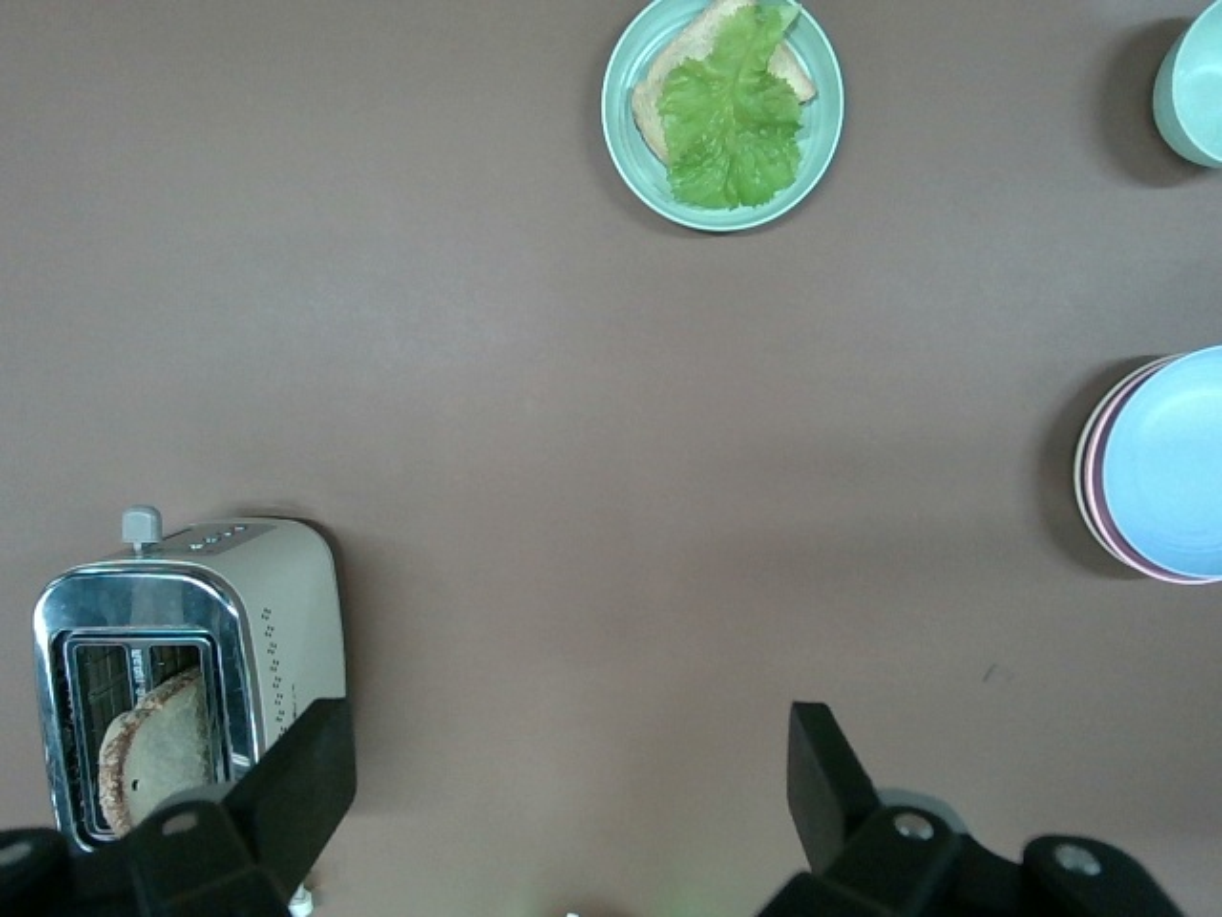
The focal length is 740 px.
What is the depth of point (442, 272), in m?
0.65
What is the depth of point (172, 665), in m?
0.52
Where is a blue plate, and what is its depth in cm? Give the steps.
Pixel: (1165, 444)
Opposite edges: (1162, 369), (1162, 566)
Apparent size = 566 - 369 = 197 px
True size ≈ 16.9 cm
Depth = focal length * true size / apparent size = 740 * 16.9 / 197 = 63.5 cm
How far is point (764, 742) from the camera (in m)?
0.70
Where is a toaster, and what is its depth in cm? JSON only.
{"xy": [231, 600], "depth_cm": 51.2}
